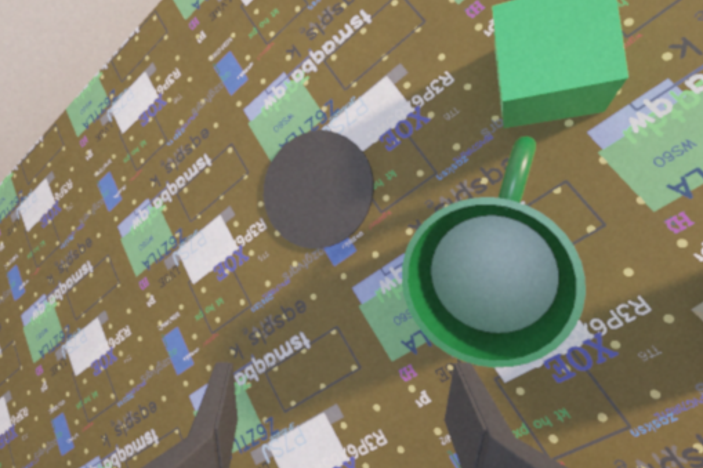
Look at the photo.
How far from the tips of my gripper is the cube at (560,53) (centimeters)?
About 19.0 cm from the cube at (560,53).

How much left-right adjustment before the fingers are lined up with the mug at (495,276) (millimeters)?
Close to 102 mm to the right.

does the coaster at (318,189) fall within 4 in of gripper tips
nope

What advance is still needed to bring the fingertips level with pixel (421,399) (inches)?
Pixel (421,399) is 4.0 in ahead.

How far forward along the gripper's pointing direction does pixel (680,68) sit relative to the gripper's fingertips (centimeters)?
Roughly 14.2 cm.

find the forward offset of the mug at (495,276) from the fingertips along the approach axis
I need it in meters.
0.119 m.

